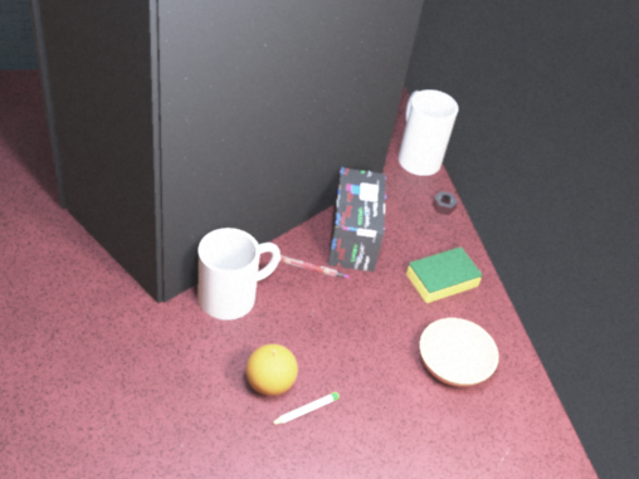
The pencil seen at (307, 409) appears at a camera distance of 1025 mm.
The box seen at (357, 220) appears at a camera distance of 1153 mm.
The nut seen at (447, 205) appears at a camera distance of 1289 mm.
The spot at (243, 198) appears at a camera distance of 1098 mm.
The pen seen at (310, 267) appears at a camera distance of 1182 mm.
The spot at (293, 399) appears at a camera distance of 1041 mm.
